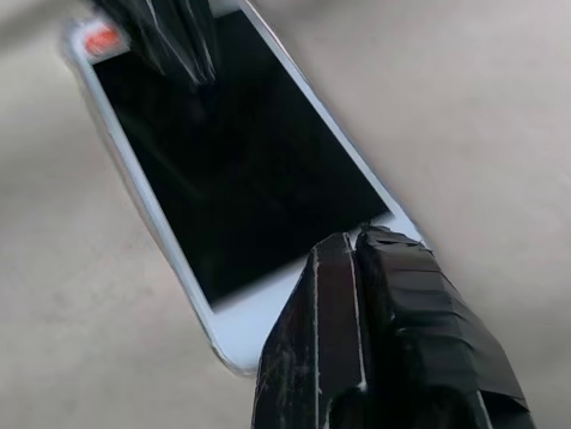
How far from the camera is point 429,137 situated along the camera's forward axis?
0.486 feet

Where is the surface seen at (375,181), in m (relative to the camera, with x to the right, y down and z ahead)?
(0.026, -0.010, 0.137)

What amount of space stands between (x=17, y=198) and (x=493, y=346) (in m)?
0.130

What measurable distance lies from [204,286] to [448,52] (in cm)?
11.6

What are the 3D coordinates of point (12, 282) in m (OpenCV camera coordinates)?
(-0.072, 0.018, 0.128)

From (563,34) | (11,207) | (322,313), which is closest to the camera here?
(322,313)

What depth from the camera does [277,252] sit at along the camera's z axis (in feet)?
0.414

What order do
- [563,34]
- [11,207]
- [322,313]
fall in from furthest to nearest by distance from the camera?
[563,34] > [11,207] > [322,313]

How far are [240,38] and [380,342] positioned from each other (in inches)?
4.83

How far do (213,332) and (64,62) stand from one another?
0.330 feet

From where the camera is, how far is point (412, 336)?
0.195ft

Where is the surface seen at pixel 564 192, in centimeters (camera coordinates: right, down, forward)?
(8.7, -0.7, 14.2)

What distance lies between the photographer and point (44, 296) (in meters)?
0.127

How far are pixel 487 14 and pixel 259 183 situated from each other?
0.111m

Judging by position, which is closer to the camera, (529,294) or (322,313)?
(322,313)

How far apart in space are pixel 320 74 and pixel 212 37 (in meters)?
0.040

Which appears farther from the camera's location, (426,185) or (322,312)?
(426,185)

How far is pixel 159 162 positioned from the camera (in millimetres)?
138

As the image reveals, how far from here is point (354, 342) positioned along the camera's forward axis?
0.198ft

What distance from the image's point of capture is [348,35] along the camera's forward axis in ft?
0.535

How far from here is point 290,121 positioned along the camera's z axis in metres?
0.144

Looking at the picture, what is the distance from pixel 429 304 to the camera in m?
0.065

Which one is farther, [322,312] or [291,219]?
[291,219]
